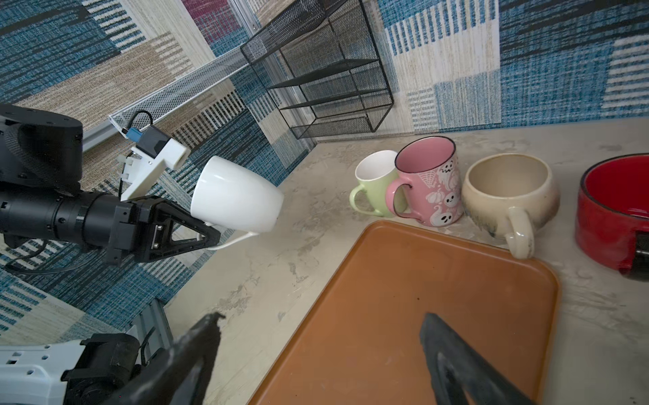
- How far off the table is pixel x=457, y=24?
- Roughly 19.8 cm
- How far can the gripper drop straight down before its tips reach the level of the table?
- Roughly 23.9 cm
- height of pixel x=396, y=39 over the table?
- Roughly 21.5 cm
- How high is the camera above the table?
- Roughly 32.4 cm
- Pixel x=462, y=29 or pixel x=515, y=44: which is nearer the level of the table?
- Pixel x=515, y=44
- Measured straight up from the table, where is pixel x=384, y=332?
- Roughly 0.0 cm
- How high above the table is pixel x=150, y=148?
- Roughly 31.5 cm
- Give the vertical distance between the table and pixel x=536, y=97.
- Roughly 3.3 cm
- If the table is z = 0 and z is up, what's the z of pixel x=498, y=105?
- Roughly 2.9 cm
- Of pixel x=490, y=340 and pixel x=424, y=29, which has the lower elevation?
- Pixel x=490, y=340
